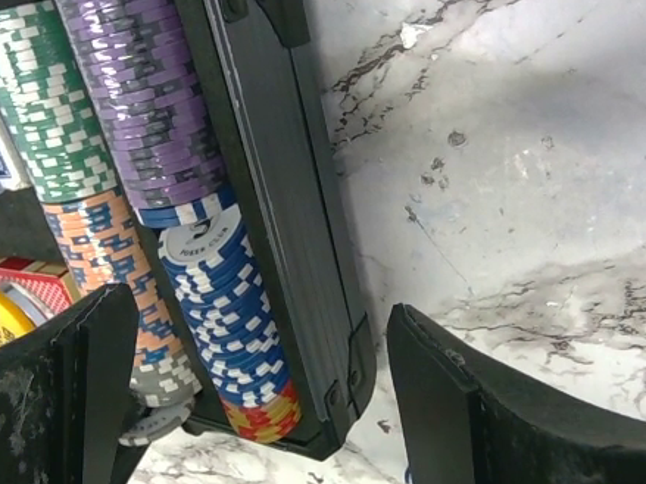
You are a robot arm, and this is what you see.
What distance is point (x=331, y=189) from the camera at? No need to be exact. Tell me briefly.
The depth of point (x=331, y=189) is 21 cm.
How far is point (x=309, y=171) from where the picture was taken? No need to be exact. Tell me briefly.
The depth of point (x=309, y=171) is 20 cm.
From this vantage point, how far off is point (x=262, y=68)? No need to be exact. Tell me briefly.
The camera is separated from point (x=262, y=68) by 17 cm.
Could you tell me how far apart point (x=262, y=68) and point (x=261, y=337) really are? No need to be exact. Tell me briefly.
Point (x=262, y=68) and point (x=261, y=337) sit about 9 cm from each other.
Camera-to-point (x=261, y=337) range? No need to be exact. Tell me briefly.
The range from the camera to point (x=261, y=337) is 21 cm.
closer to camera: point (x=398, y=414) or point (x=72, y=215)? Use a full sentence.
Of point (x=398, y=414) and point (x=72, y=215), nearest the camera position is point (x=72, y=215).
Estimate the distance between the camera and point (x=545, y=80). No need to be exact. Tell me briefly.
Along the camera's viewing axis, point (x=545, y=80) is 18 cm out.
Please give distance of point (x=72, y=215) from point (x=309, y=171). No need to be exact. Tell me briefly.
From point (x=72, y=215) to point (x=309, y=171) it is 9 cm.
